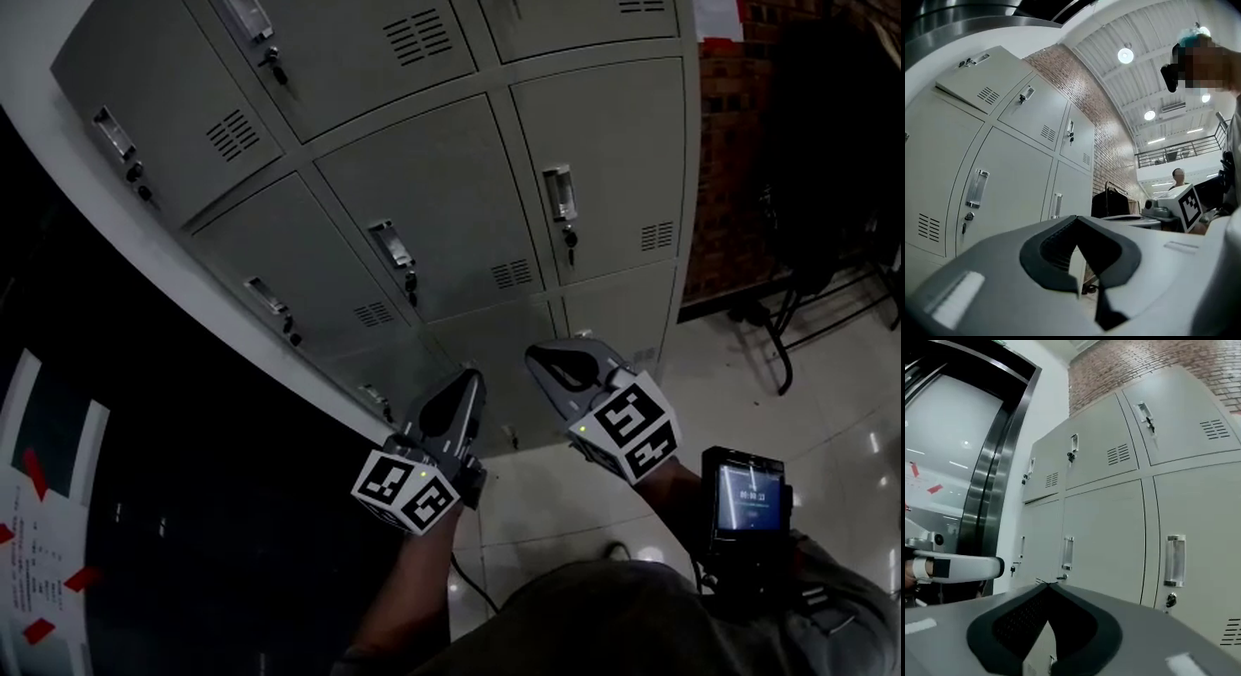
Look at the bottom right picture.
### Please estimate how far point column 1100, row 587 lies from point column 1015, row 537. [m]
approximately 0.530 meters

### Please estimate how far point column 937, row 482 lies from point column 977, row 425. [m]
approximately 0.561 meters

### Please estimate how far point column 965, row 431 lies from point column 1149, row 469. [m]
approximately 1.125 meters

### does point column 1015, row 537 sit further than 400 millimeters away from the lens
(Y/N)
Y

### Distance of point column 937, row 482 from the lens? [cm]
approximately 49.6 centimeters

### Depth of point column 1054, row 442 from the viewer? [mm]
approximately 659 millimeters

